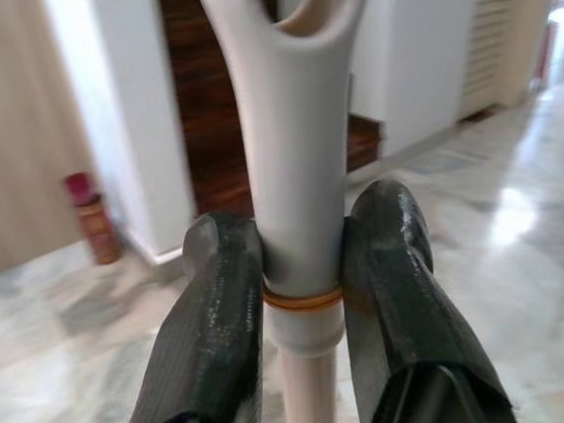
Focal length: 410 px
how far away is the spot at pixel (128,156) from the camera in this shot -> around 41.3 in
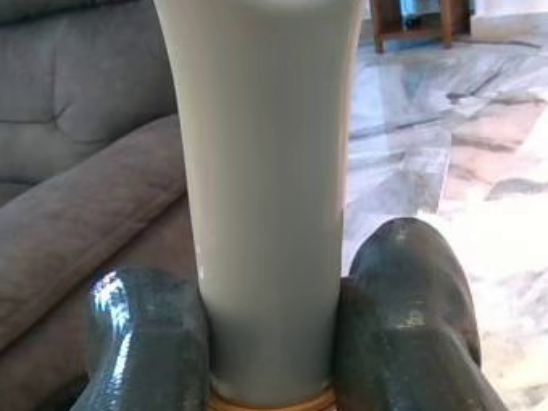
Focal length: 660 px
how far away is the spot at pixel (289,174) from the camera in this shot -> around 3.1 in
